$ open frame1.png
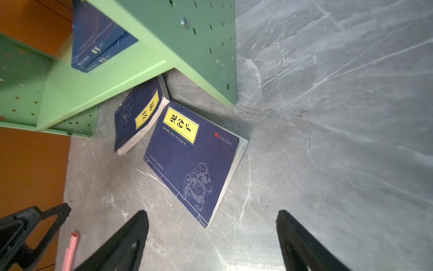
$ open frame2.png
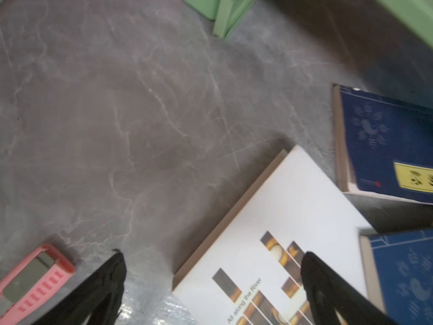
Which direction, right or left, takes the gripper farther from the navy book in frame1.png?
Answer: Right.
